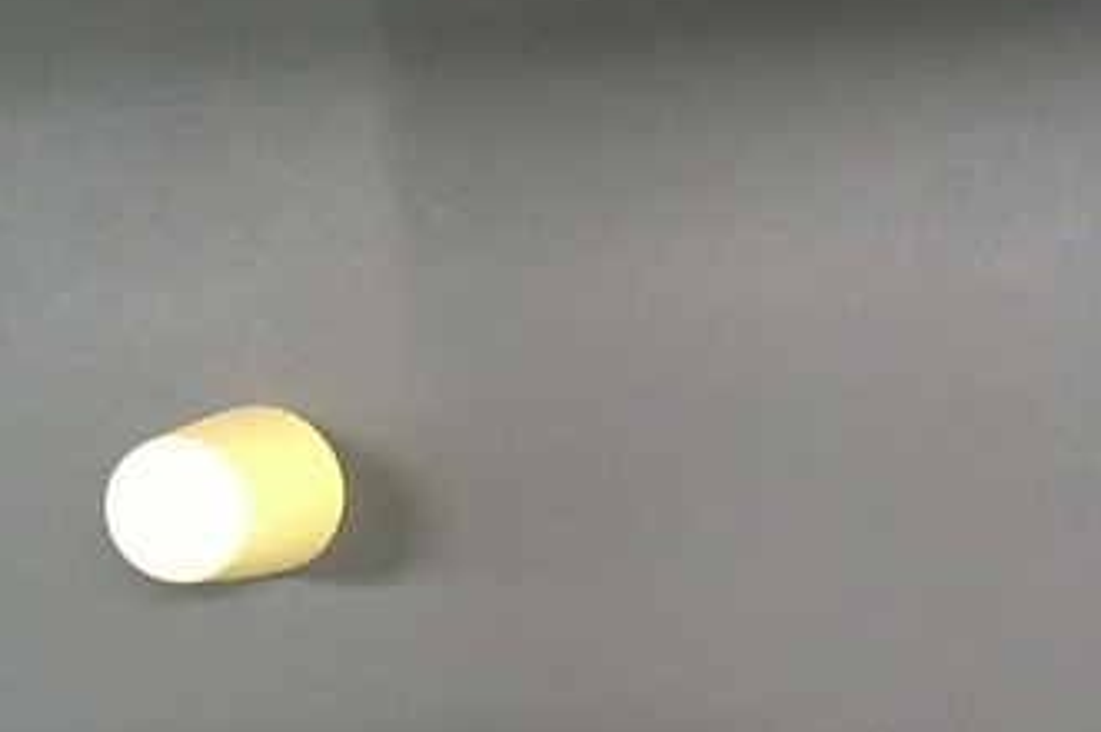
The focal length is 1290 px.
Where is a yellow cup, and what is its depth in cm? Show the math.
Location: (237, 497)
Edges: (212, 418), (235, 576)
Apparent span = √((235 − 212)² + (576 − 418)²) = 160 px
Actual span ≈ 6.5 cm
Distance = focal length × actual span / apparent span = 1290 × 6.5 / 160 = 52.4 cm
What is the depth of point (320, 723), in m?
0.59
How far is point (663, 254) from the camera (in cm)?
56.4
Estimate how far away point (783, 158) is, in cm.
56.0
